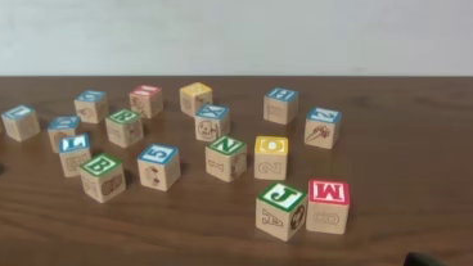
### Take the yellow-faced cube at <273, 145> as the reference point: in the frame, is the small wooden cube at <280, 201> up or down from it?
down

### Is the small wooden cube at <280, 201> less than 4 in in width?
yes

